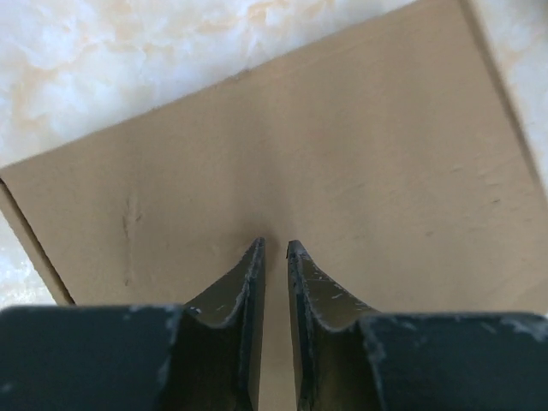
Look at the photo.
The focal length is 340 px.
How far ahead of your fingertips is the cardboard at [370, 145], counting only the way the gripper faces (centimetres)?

about 6.5 centimetres

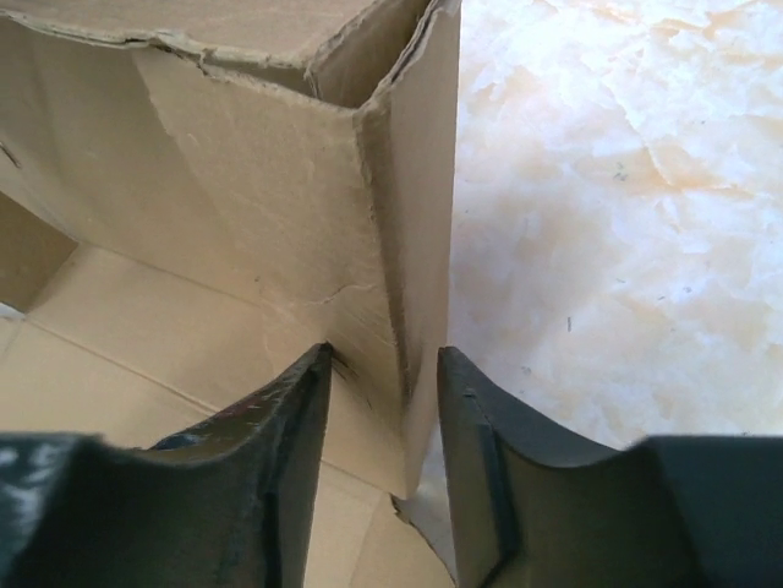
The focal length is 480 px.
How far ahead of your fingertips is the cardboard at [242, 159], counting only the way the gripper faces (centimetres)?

about 0.5 centimetres

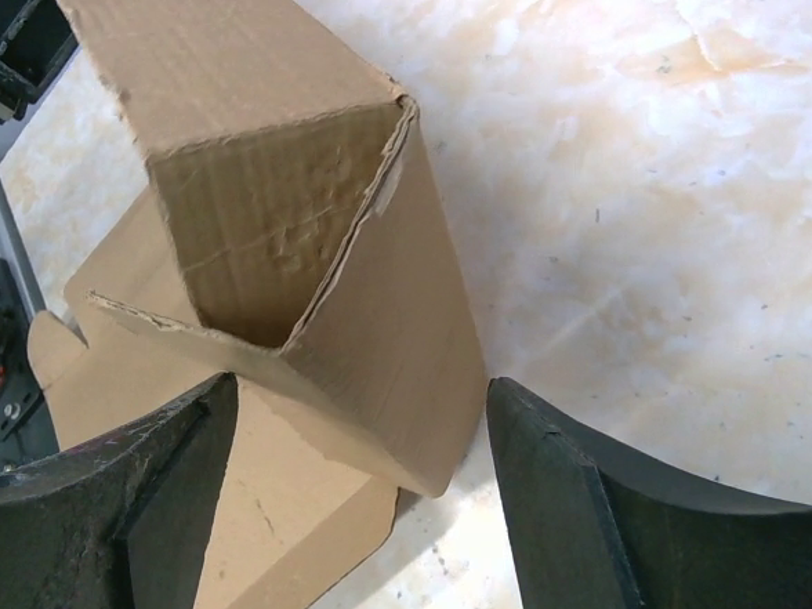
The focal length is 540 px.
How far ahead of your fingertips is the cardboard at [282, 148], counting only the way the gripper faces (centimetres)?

about 2.9 centimetres

